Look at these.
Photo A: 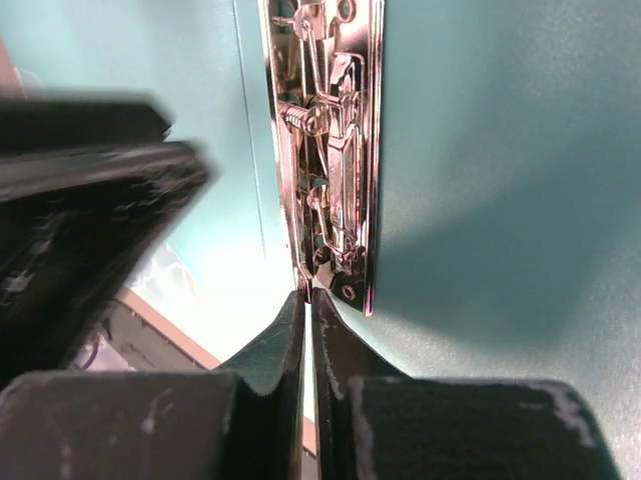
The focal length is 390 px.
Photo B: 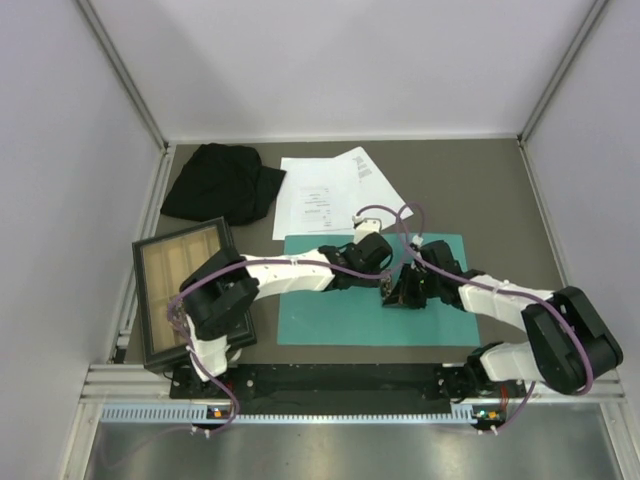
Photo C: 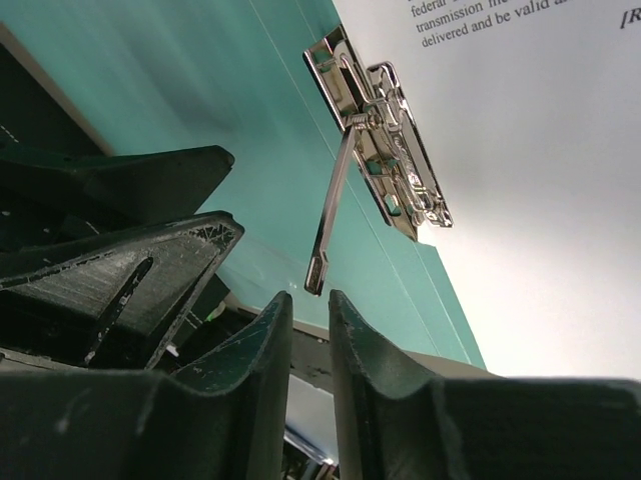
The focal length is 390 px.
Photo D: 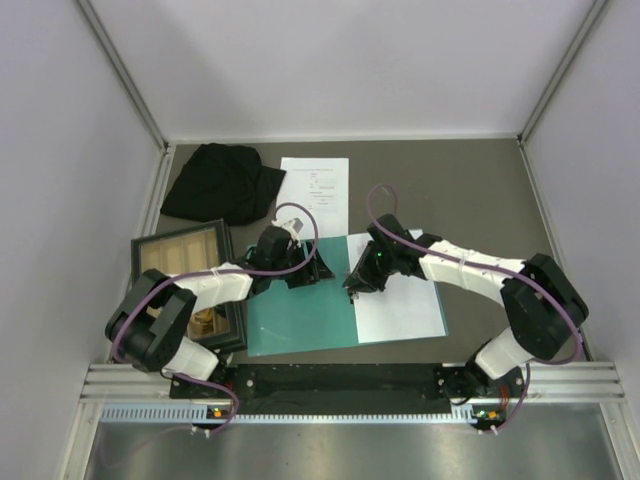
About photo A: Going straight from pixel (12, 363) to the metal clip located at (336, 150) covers 104 mm.
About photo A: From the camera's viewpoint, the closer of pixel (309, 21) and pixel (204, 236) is pixel (309, 21).
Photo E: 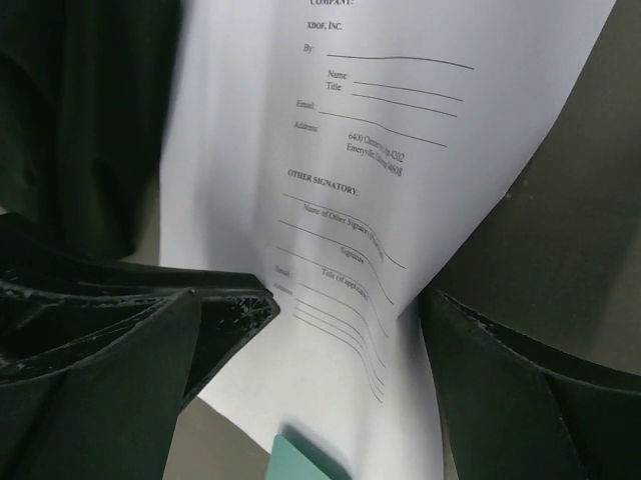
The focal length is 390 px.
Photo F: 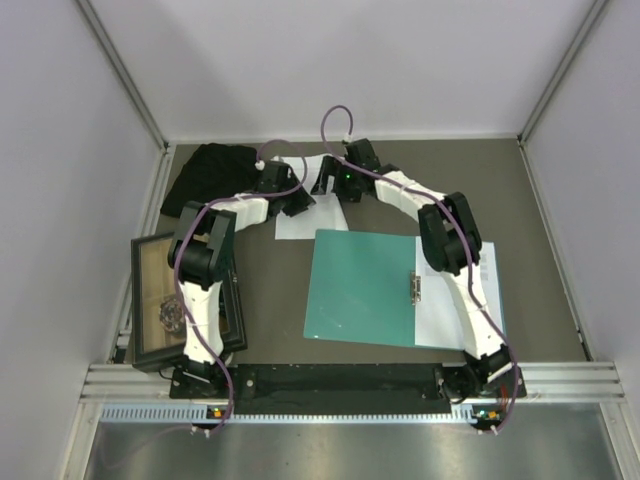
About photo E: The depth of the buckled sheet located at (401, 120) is 141 mm.
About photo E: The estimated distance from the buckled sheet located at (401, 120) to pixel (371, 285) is 65 mm.
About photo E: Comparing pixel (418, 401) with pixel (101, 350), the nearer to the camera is pixel (101, 350).
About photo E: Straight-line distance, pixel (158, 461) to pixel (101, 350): 44 mm.
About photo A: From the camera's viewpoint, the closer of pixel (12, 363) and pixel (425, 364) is pixel (12, 363).
